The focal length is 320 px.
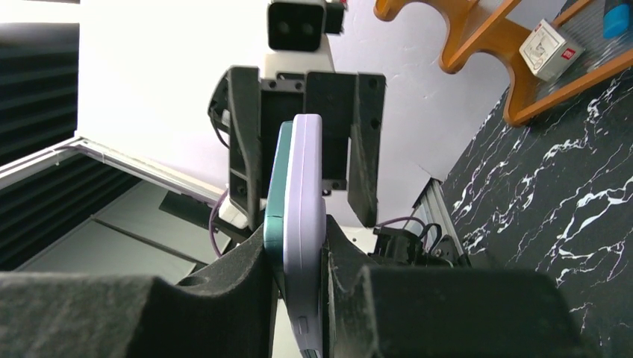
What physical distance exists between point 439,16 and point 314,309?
2.301 ft

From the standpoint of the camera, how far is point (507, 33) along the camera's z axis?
0.552 meters

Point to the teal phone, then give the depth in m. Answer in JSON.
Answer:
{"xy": [275, 186], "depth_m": 0.115}

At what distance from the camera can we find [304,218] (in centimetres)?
10.4

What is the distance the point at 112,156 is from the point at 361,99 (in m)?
0.877

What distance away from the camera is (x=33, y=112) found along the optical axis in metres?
2.178

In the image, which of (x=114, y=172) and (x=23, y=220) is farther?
(x=114, y=172)

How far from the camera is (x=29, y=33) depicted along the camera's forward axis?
1980mm

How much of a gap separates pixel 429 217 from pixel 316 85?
593 mm

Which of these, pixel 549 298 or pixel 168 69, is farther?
pixel 168 69

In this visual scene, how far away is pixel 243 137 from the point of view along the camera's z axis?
212 mm

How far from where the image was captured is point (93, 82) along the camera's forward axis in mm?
814

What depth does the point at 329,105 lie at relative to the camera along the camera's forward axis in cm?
25.0

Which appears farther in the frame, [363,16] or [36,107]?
[36,107]

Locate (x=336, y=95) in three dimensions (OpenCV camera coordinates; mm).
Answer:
(15, -67, 249)

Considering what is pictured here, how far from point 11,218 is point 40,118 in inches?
30.34

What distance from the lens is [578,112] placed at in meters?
0.431

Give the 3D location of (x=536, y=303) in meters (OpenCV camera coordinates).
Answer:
(0.022, 0.012, 0.032)

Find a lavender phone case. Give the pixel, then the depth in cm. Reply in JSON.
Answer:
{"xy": [307, 224], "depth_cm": 10.3}
